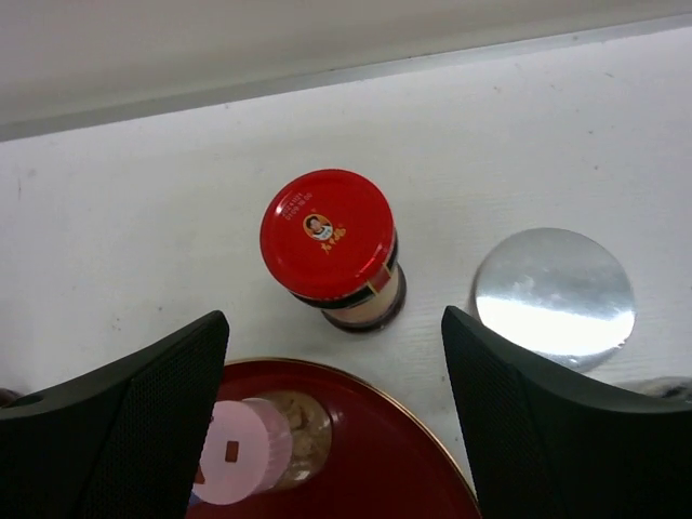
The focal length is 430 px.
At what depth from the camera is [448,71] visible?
377mm

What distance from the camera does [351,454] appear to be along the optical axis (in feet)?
0.959

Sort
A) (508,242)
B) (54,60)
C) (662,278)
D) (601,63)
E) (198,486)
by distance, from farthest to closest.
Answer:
(54,60) > (601,63) > (662,278) > (198,486) > (508,242)

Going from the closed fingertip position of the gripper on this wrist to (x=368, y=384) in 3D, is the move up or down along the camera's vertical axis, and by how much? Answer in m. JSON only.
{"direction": "down", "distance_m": 0.061}

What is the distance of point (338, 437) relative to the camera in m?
0.297

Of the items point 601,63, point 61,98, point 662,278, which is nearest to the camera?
point 662,278

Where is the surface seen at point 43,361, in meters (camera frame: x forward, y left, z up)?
(0.360, 0.261, -0.084)

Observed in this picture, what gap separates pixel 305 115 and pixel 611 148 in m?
0.256

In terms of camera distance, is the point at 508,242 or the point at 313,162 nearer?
the point at 508,242

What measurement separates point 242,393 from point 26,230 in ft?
0.919

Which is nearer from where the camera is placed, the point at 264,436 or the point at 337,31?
the point at 264,436

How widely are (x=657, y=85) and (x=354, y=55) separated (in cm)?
26.0

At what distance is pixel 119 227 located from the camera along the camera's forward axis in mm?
388

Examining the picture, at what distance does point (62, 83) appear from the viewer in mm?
434

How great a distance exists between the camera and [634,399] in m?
0.070

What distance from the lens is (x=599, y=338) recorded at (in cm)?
15.4

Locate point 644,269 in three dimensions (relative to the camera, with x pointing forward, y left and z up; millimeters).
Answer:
(297, -210, -5)

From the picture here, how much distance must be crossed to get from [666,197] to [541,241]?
0.216 m

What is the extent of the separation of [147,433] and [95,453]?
0.062 ft

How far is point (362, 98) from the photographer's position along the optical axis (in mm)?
384

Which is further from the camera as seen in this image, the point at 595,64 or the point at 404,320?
the point at 595,64

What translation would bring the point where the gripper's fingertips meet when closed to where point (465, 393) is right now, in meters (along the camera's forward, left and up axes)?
(-0.028, -0.038, -0.018)

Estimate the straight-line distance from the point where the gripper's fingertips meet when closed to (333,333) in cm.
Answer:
17.8

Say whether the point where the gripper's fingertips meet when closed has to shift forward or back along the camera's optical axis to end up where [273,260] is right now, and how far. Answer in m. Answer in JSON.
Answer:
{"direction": "forward", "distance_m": 0.054}

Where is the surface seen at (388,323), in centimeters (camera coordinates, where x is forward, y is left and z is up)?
(31.7, -3.0, -4.5)

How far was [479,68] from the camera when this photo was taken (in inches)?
14.64
